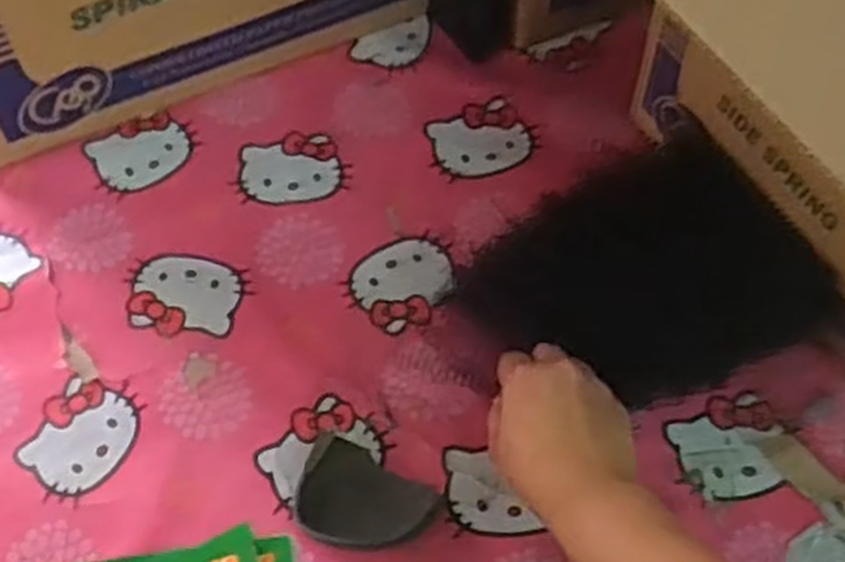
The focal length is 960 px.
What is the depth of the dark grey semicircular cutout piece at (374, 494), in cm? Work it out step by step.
Endpoints: (310, 448), (434, 521)
Physical size: about 9.3 cm
Size in the image = sqrt((434 - 310)^2 + (521 - 448)^2) = 144 px
Distance from the camera = focal length * physical size / size in the image = 960 * 9.3 / 144 = 62.0 cm
